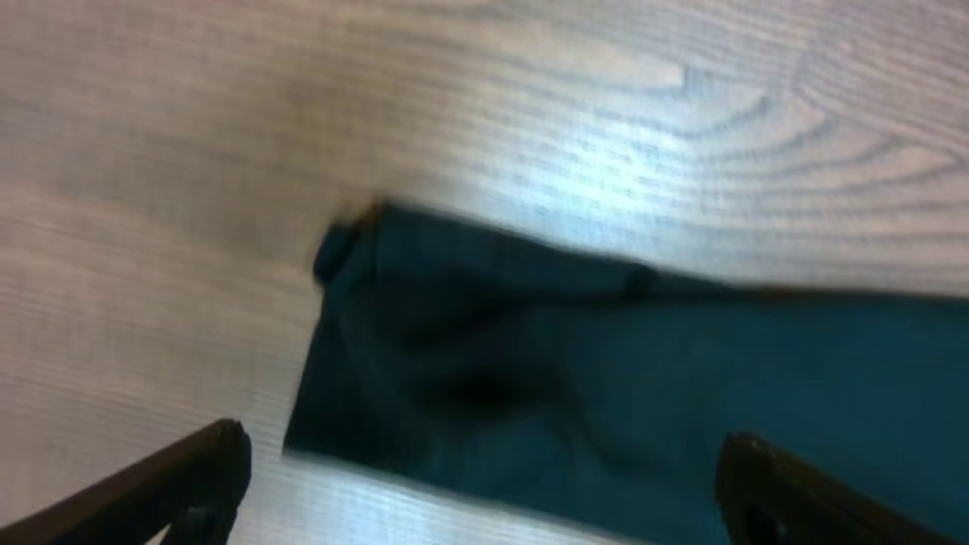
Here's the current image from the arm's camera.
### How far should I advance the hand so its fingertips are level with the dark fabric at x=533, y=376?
103 mm

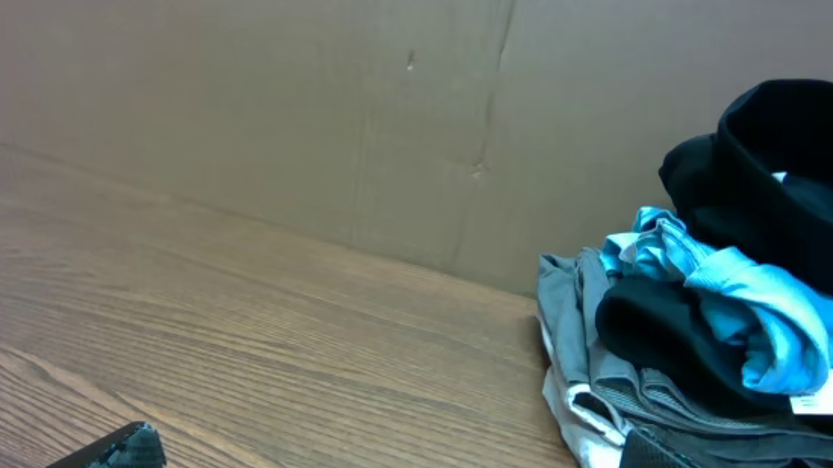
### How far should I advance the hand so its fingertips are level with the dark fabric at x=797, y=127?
274 mm

